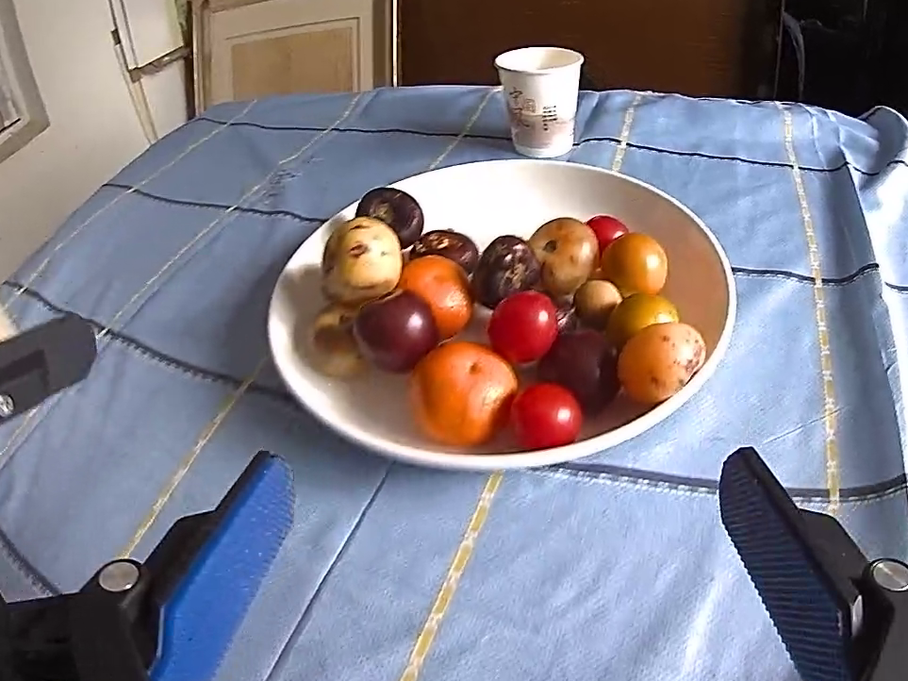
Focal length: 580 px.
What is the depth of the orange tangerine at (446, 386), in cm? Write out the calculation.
Physical size: about 4.2 cm
Edges: (415, 369), (501, 416)
Size in the image = sqrt((501 - 415)^2 + (416 - 369)^2) = 98 px
Distance = focal length * physical size / size in the image = 580 * 4.2 / 98 = 24.9 cm
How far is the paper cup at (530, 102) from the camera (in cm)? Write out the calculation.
Physical size: about 6.2 cm
Edges: (504, 102), (578, 102)
Size in the image = 578 - 504 = 74 px
Distance = focal length * physical size / size in the image = 580 * 6.2 / 74 = 48.6 cm
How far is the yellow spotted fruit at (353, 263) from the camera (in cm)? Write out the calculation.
Physical size: about 4.2 cm
Edges: (321, 263), (403, 263)
Size in the image = 403 - 321 = 82 px
Distance = focal length * physical size / size in the image = 580 * 4.2 / 82 = 29.7 cm
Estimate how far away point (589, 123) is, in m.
0.528
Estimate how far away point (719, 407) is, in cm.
27.9
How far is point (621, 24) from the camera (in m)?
1.158
